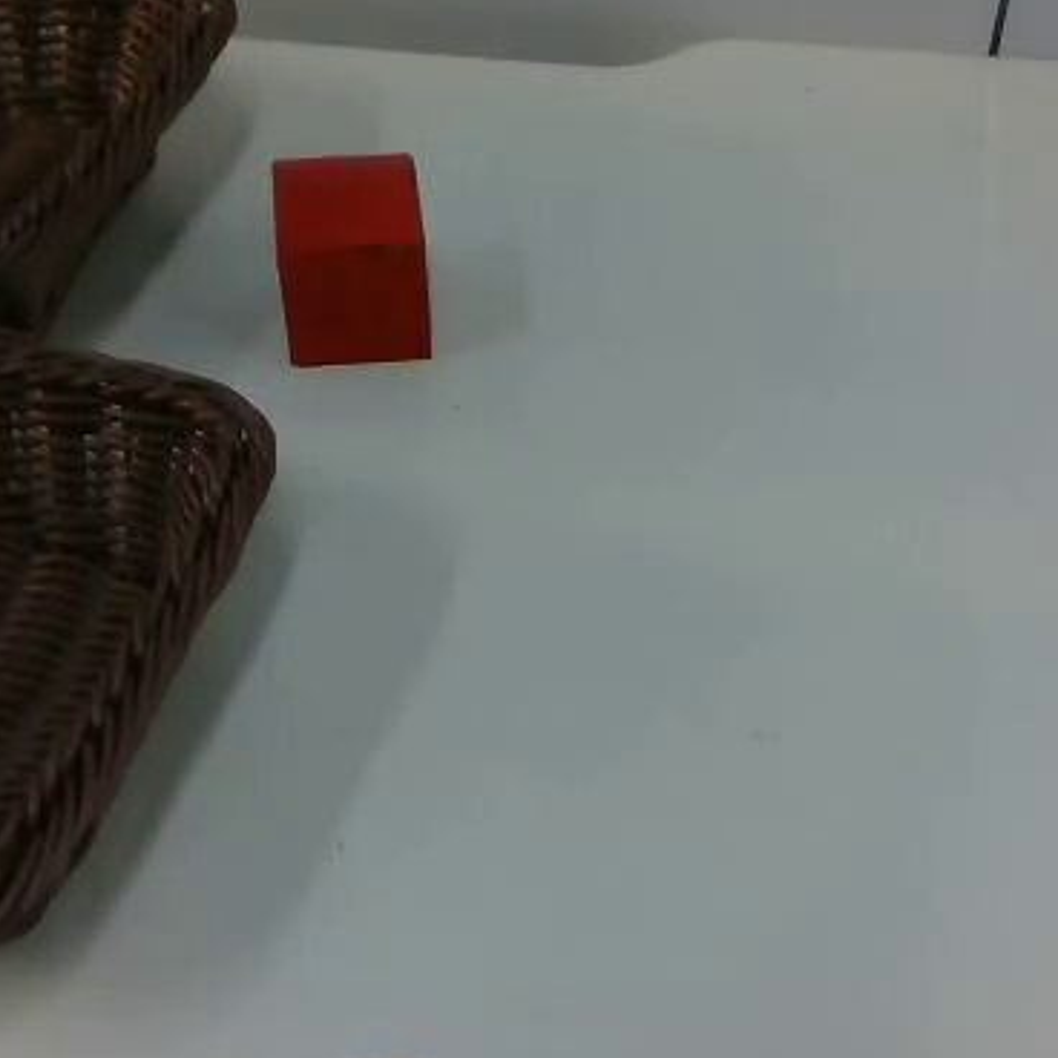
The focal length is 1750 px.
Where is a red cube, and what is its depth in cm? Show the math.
Pixel: (346, 214)
Endpoints: (346, 160), (358, 361)
Size in pixels = √((358 − 346)² + (361 − 160)²) = 201 px
True size ≈ 6.5 cm
Distance = focal length × true size / size in pixels = 1750 × 6.5 / 201 = 56.6 cm
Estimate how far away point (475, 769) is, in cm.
48.5
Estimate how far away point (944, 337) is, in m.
0.61
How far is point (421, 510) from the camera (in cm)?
55.3
